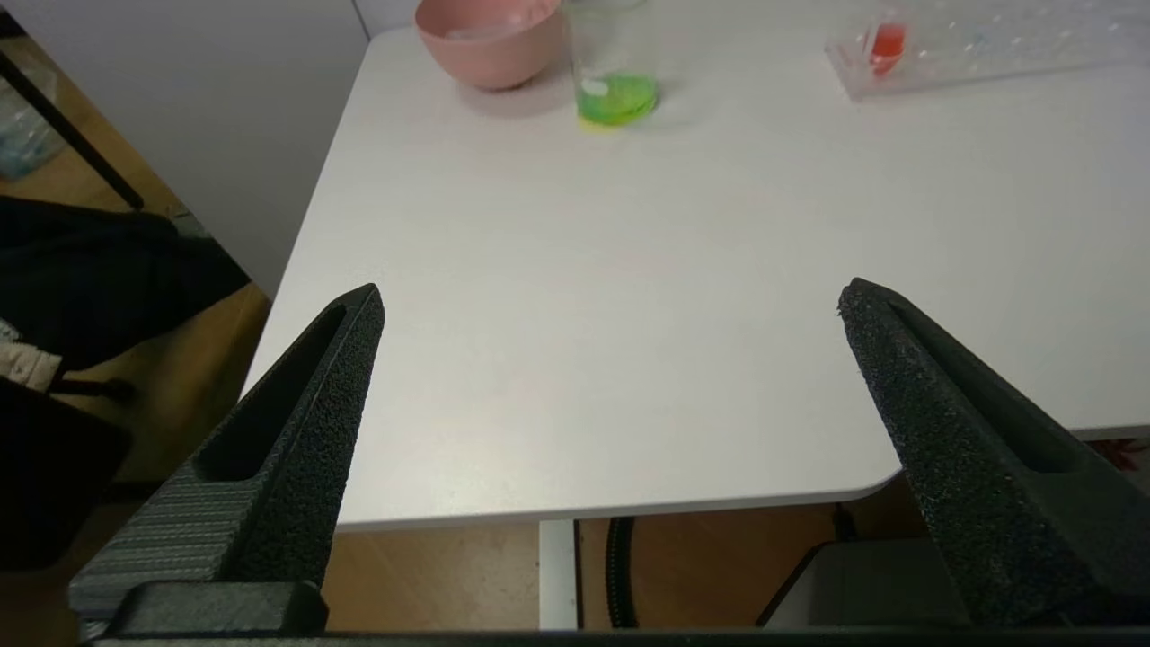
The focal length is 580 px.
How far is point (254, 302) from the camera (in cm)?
149.3
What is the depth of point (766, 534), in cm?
100.9
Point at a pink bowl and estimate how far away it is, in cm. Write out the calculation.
Location: (485, 50)
Endpoints: (425, 44), (561, 44)
Size in pixels = 561 - 425 = 136 px
Actual size ≈ 12.8 cm
Distance from the camera = focal length * actual size / size in pixels = 580 * 12.8 / 136 = 54.6 cm
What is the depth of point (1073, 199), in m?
0.401
